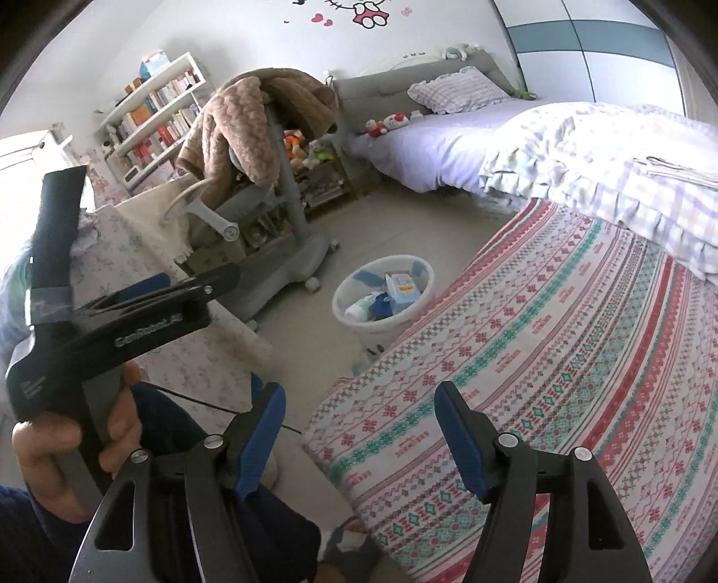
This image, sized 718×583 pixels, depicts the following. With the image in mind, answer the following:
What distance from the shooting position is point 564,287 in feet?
1.015

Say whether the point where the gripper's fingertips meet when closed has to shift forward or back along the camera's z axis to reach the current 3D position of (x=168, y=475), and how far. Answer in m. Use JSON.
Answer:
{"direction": "back", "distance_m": 0.074}

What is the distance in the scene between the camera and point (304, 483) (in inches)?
22.41

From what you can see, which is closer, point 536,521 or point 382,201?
point 536,521

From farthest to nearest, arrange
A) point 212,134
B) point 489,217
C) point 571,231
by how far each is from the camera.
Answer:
1. point 489,217
2. point 212,134
3. point 571,231

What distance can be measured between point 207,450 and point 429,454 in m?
0.234

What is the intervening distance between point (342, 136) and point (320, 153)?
0.712ft

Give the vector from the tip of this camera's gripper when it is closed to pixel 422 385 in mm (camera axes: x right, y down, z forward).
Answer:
(70, 44, 176)

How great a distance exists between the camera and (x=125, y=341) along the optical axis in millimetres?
86

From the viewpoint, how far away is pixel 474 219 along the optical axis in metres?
1.096

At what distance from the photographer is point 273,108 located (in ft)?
2.805

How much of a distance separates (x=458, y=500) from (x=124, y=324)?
27.7cm

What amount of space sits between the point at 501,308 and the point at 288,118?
1094 mm

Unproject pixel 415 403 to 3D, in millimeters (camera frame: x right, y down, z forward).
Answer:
(61, 99, 293)

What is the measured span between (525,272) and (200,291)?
0.408 m

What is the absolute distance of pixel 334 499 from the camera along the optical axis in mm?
518

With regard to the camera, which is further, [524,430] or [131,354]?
[524,430]

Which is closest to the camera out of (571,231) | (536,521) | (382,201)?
(536,521)

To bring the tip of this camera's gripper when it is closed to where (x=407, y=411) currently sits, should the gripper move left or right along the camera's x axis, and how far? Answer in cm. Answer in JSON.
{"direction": "right", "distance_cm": 5.0}

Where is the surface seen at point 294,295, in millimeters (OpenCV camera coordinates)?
(-287, -84, 1170)

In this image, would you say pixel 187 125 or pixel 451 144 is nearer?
pixel 451 144

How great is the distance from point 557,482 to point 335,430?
0.276 m

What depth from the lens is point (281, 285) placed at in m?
1.155

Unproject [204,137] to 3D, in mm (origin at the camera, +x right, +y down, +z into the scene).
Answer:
(-592, -675, 761)

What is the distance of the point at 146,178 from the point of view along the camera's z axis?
1.208m

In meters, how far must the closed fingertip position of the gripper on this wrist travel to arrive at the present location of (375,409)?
0.193

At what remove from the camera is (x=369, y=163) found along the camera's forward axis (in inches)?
66.25
